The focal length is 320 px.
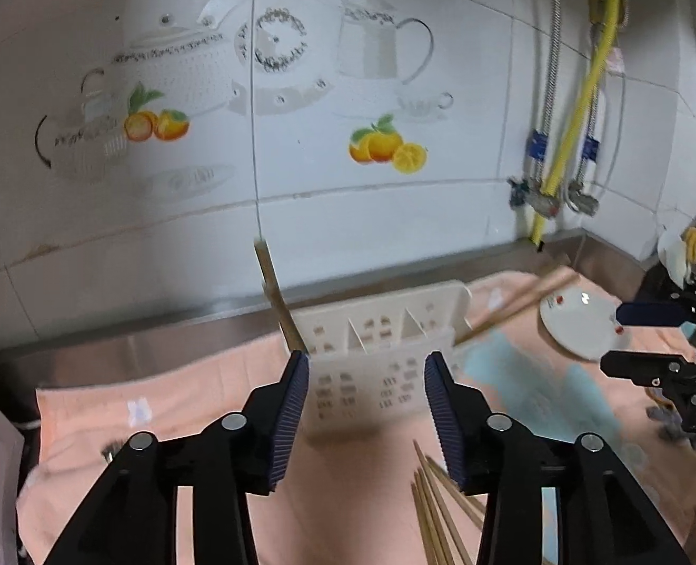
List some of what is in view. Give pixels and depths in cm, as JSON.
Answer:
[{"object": "white slotted utensil caddy", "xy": [379, 354], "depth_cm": 26.6}, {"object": "steel ledge", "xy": [153, 343], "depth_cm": 31.5}]

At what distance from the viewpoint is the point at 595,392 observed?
13.81 inches

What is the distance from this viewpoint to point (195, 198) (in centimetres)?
28.6

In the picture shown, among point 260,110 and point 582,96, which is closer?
point 260,110

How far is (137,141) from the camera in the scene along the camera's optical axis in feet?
0.76

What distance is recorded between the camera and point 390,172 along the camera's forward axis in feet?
1.16

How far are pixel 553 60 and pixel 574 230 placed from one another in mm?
385

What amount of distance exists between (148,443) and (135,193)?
0.911 feet

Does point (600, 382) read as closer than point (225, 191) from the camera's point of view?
No

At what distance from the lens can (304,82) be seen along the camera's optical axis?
0.27 metres

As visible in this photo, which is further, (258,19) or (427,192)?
(427,192)

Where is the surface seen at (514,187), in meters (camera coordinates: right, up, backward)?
(0.253, 0.146, -0.433)

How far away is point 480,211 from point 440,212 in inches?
3.07

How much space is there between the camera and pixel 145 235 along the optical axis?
0.925 ft

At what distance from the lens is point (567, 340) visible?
438mm

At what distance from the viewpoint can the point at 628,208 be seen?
453 mm

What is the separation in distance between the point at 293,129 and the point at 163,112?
0.13 m

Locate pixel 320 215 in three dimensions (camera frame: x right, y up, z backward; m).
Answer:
(-0.030, 0.073, -0.350)
